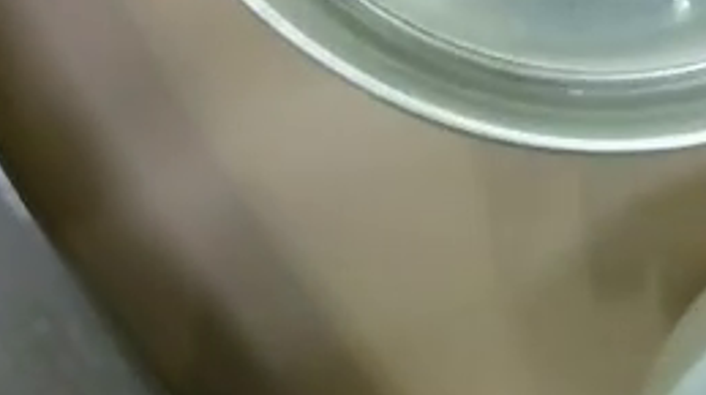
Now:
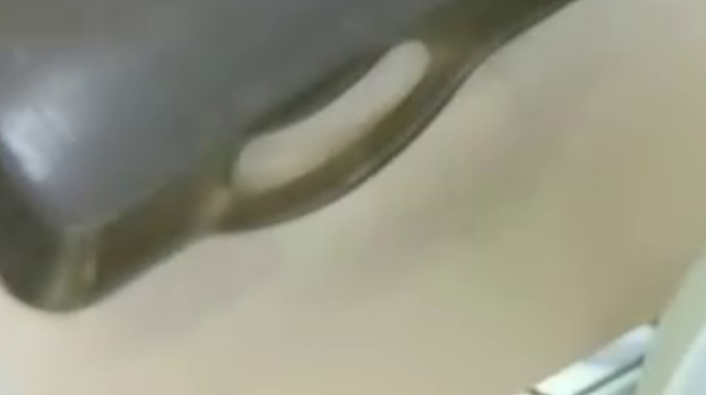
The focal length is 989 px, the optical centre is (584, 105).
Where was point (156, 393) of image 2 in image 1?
out of view
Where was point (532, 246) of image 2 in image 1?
out of view
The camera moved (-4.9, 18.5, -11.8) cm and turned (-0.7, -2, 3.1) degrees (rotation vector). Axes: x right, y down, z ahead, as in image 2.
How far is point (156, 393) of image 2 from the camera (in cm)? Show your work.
In image 1: out of view, so can't triangulate
Depth ≈ 35.7 cm
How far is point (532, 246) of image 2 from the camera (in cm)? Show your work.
In image 1: out of view, so can't triangulate
Depth ≈ 34.6 cm
